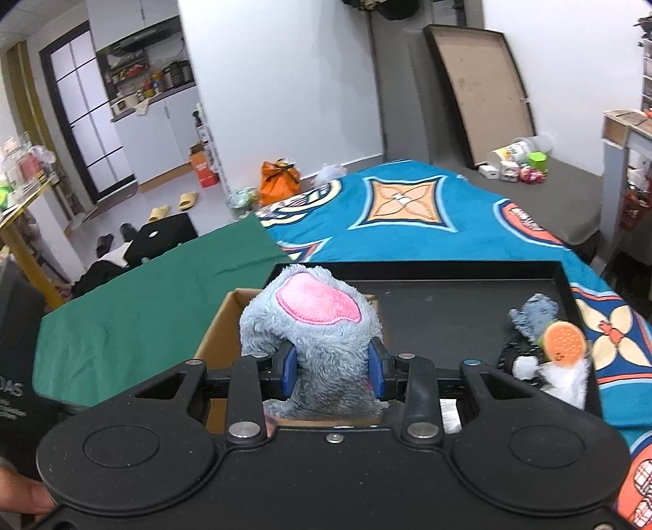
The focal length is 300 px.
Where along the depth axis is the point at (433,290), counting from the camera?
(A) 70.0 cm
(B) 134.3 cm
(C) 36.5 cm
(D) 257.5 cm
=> C
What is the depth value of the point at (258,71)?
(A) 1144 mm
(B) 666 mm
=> A
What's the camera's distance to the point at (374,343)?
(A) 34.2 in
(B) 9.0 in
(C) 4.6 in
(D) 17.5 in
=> C
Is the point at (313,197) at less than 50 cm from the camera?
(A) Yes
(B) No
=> B
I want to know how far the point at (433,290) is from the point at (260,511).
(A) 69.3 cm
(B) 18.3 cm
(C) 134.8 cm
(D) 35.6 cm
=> D
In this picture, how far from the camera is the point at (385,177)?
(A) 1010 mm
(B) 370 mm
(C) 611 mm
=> C
